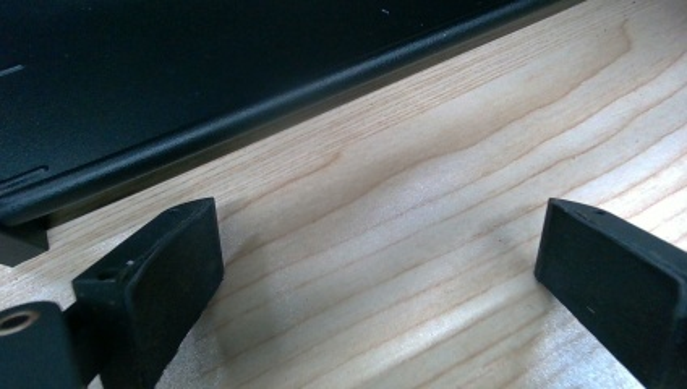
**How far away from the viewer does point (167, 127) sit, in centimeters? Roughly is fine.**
13

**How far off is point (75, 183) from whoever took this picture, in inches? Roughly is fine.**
5

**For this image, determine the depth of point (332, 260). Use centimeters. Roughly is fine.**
13

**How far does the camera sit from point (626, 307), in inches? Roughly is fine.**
3

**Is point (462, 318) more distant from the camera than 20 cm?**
No

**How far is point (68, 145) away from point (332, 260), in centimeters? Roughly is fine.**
11

